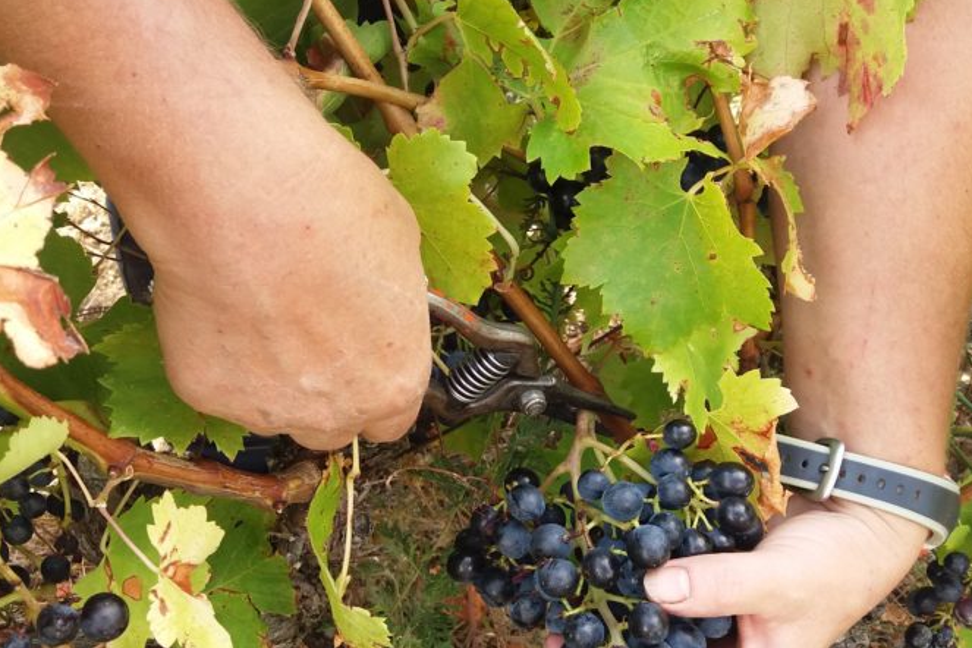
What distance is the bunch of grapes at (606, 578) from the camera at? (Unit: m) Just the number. 0.458
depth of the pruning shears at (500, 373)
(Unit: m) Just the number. 0.483
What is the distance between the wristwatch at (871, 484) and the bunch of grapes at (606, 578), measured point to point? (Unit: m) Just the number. 0.123
